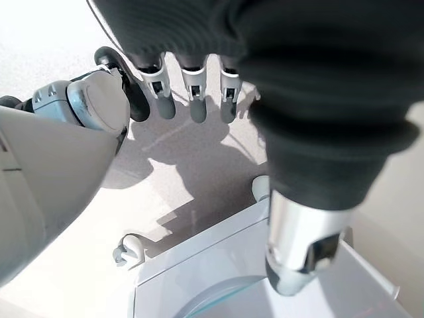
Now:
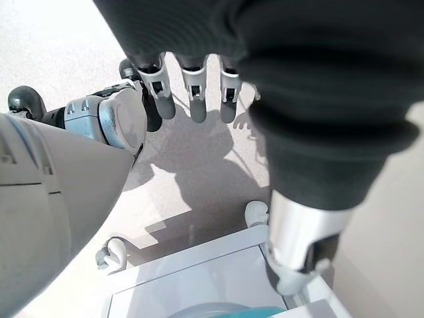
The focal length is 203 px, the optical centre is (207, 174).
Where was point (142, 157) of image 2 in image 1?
[138, 150]
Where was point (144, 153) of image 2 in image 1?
[139, 145]
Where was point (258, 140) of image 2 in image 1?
hidden
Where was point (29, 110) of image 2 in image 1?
hidden
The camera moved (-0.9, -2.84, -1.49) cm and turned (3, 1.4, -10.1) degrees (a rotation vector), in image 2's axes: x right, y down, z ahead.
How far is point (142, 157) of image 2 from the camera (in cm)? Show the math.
Match in image 1: (138, 150)
Lens distortion: small
With the camera's turn undone = (138, 150) rotated by (-3, -1.4, 10.1) degrees = (137, 148)
Parallax in y = 148 - 157 = -9 px, too small to triangulate
Estimated depth ≈ 68.6 cm
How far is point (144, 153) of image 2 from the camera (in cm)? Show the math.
Match in image 1: (139, 145)
Lens distortion: small
With the camera's turn undone = (139, 145) rotated by (-3, -1.4, 10.1) degrees = (139, 144)
Parallax in y = 144 - 153 = -9 px, too small to triangulate
Estimated depth ≈ 68.2 cm
